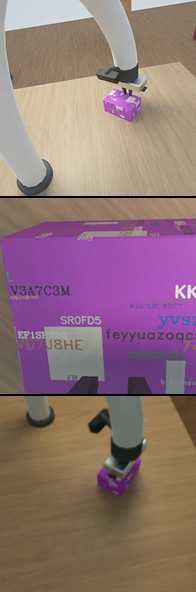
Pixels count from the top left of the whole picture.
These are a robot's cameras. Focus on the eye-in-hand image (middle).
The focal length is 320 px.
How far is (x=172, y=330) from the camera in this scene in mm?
121

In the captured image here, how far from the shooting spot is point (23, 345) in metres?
0.13

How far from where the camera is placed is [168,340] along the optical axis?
12.2 cm

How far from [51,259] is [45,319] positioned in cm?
2.5

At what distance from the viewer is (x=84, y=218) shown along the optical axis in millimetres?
166

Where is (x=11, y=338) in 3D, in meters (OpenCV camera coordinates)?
(-0.052, 0.026, 0.197)

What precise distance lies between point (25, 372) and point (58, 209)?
0.08 m

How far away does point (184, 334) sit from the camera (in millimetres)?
120

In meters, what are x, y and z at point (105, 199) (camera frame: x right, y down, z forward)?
(0.004, -0.049, 0.161)

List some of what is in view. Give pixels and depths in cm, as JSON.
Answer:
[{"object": "box", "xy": [151, 303], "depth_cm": 11.8}]

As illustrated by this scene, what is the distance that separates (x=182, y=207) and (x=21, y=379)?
0.468 feet

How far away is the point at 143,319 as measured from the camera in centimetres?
12.1

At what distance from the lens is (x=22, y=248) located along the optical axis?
0.391 feet

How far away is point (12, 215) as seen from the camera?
0.17 meters
